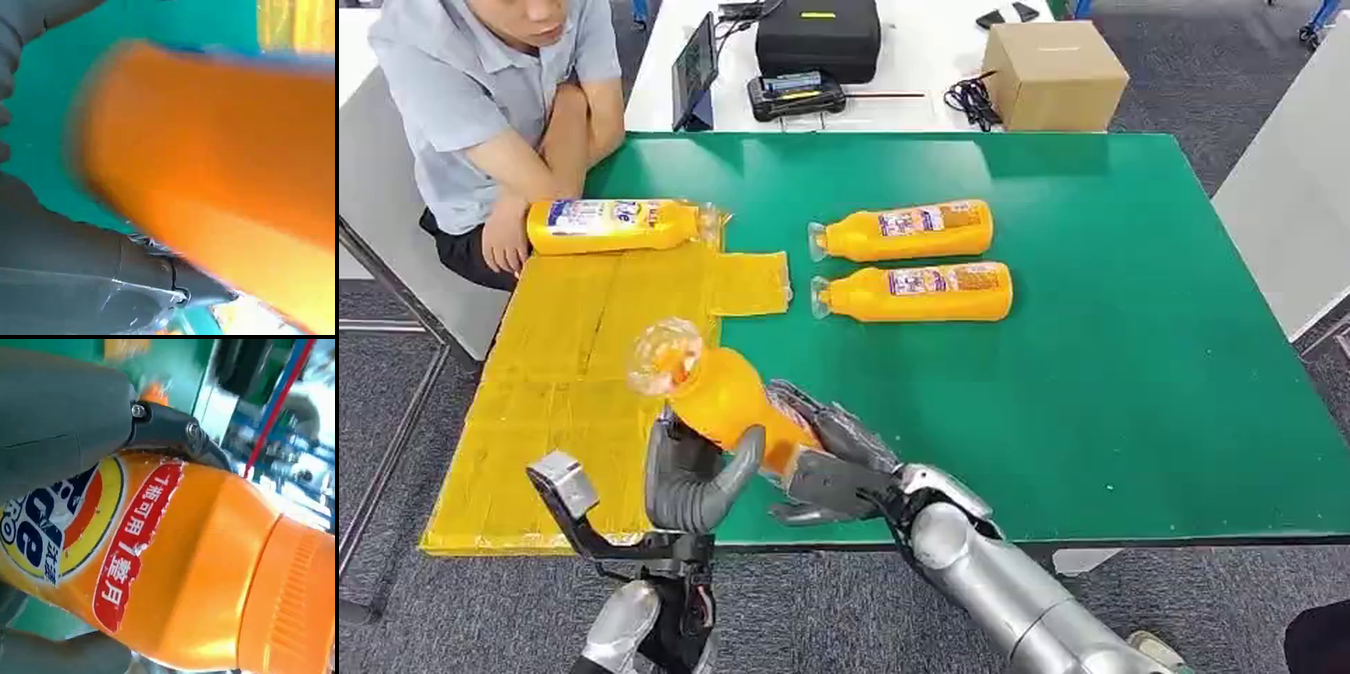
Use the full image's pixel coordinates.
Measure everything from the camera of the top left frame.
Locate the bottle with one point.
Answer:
[311, 175]

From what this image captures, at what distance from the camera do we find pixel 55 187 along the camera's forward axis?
23.5 centimetres

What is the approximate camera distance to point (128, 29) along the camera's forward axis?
19.3cm

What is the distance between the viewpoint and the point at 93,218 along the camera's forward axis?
0.840 feet

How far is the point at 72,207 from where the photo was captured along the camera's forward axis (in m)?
0.25

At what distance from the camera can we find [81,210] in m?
0.25

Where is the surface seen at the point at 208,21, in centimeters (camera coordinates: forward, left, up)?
(20.1, -2.8, 9.8)

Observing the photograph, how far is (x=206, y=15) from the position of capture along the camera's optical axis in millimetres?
198

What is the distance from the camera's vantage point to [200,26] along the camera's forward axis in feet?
0.66

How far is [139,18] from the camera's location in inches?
7.50

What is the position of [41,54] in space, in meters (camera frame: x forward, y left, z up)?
(0.190, 0.072, 0.066)
